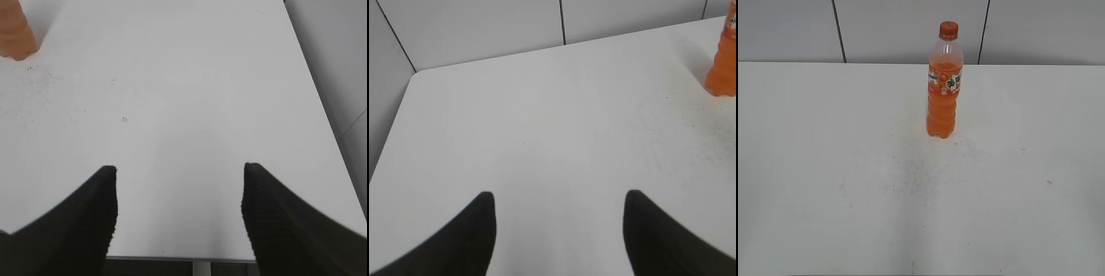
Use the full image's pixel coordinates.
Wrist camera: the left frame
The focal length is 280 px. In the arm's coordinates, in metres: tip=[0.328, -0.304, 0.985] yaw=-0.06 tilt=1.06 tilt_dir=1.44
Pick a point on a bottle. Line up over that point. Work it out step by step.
Bottle: pixel (14, 29)
Where the gripper would land: (155, 275)
Error right in the image ≈ -0.227 m
Error up in the image ≈ 0.329 m
Image right, in the arm's axes = (cos(yaw), sin(yaw)) = (cos(-0.06), sin(-0.06)) = (0.998, -0.060)
Image up, in the arm's axes = (-sin(yaw), cos(yaw)) = (0.060, 0.998)
Move = error right · image right + error up · image up = -0.227 · (0.998, -0.060) + 0.329 · (0.060, 0.998) = (-0.207, 0.342) m
Target = tip + move = (0.328, -0.304) + (-0.207, 0.342) = (0.121, 0.038) m
Length of the move = √((-0.207)² + 0.342²) = 0.400 m
Lined up before the move (within 0.02 m)? 0.400 ≥ 0.02, so no
